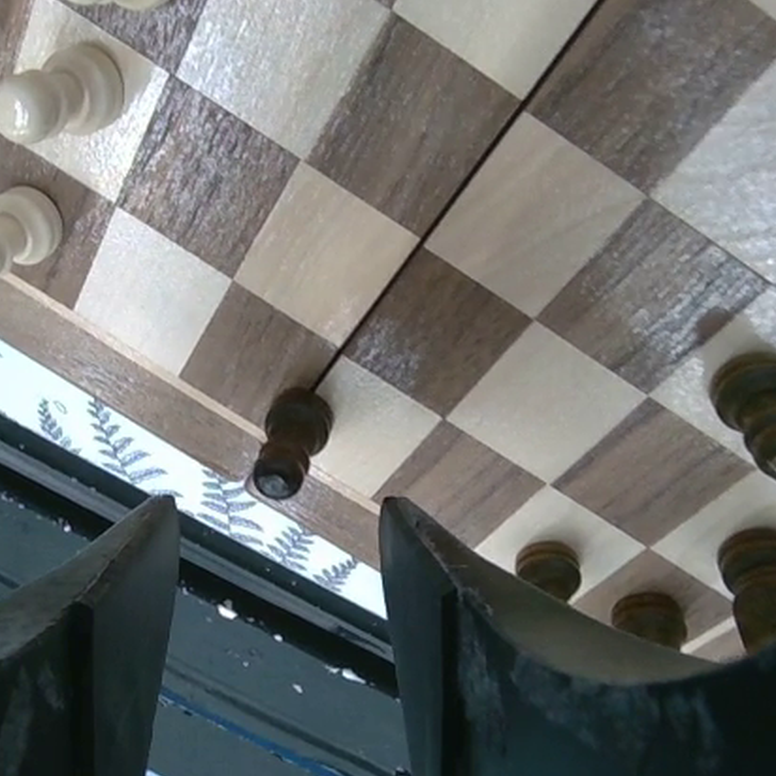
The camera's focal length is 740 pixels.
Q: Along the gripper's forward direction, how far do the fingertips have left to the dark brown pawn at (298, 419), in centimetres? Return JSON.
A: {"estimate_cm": 2.7}
